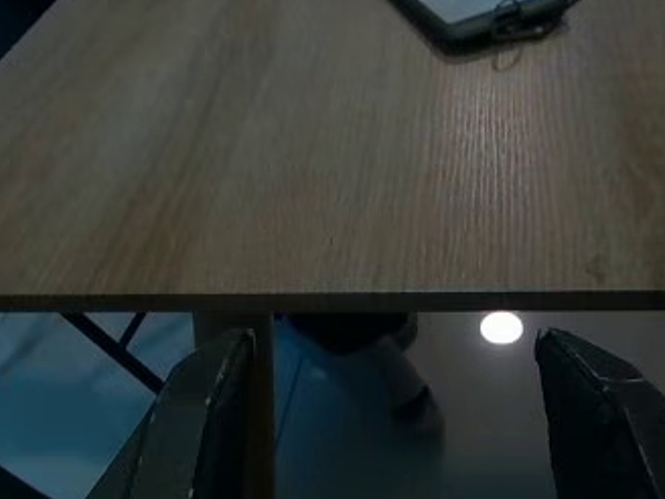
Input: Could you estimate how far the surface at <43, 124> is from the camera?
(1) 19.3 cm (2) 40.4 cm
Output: (2)
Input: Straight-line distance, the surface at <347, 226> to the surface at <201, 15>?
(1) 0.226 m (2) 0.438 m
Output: (1)
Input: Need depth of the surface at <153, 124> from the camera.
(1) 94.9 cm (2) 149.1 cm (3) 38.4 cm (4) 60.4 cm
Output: (3)
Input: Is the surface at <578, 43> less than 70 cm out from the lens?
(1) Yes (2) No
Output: (1)
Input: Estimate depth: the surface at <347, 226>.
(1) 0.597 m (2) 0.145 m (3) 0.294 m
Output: (3)
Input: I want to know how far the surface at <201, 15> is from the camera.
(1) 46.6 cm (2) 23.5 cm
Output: (1)
